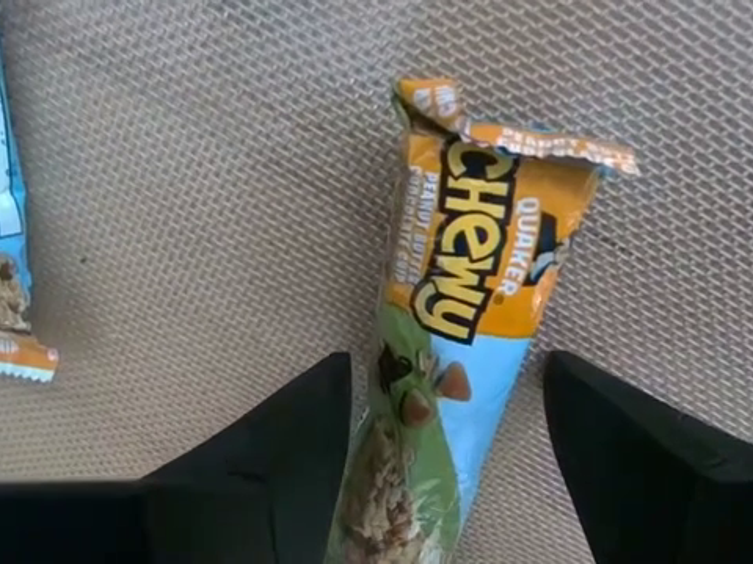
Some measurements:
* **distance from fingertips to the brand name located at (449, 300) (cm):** 2.7
